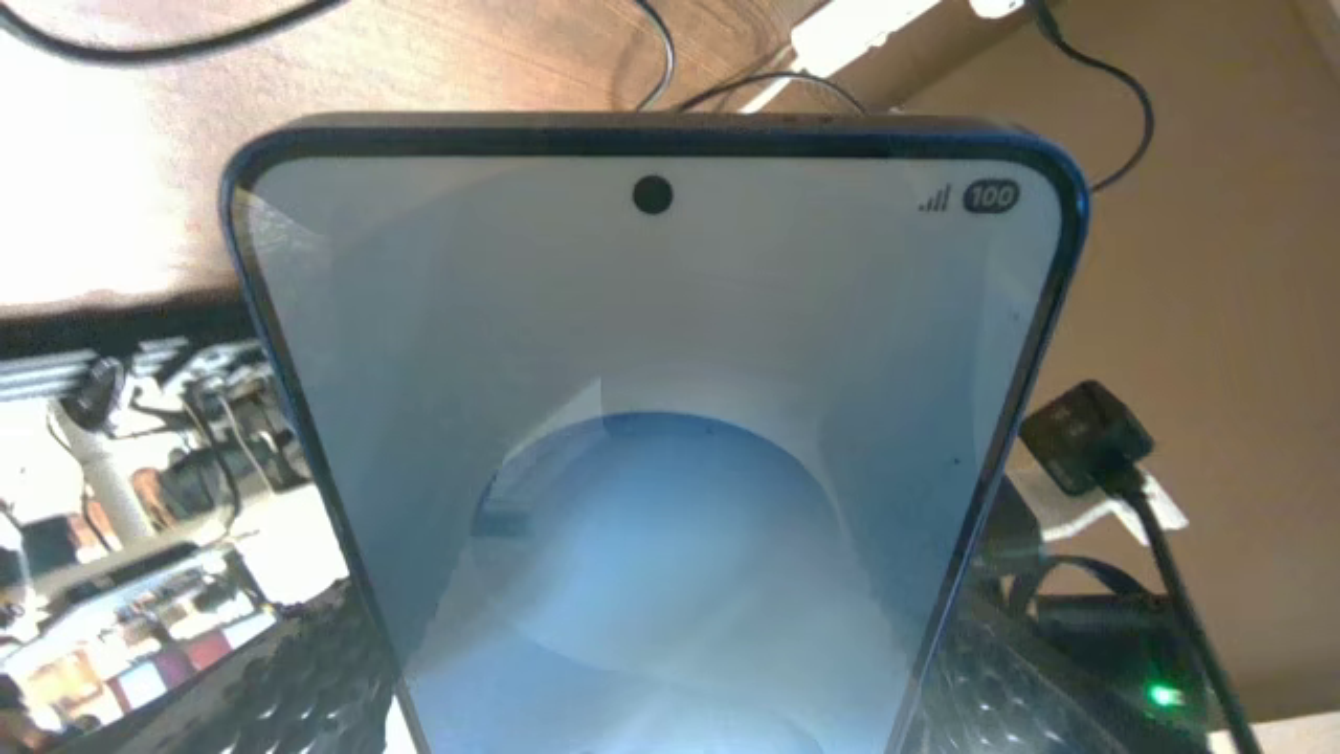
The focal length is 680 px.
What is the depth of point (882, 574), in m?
0.080
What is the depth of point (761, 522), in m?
0.076
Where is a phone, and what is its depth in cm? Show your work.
Pixel: (654, 336)
Endpoints: (300, 434), (1012, 434)
Size in the image = 1012 - 300 = 712 px
Real size ≈ 7.3 cm
Distance = focal length * real size / size in the image = 680 * 7.3 / 712 = 7.0 cm
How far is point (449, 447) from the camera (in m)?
0.070
